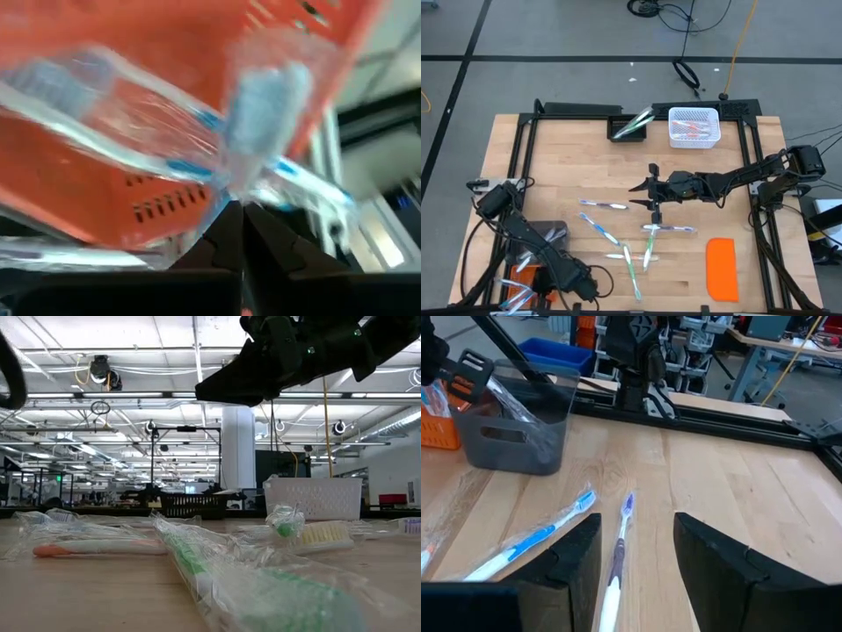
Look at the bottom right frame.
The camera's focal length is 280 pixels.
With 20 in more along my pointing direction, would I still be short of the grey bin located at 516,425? no
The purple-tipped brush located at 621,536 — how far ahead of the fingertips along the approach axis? 0.173 m
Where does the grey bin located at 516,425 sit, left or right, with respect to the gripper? left
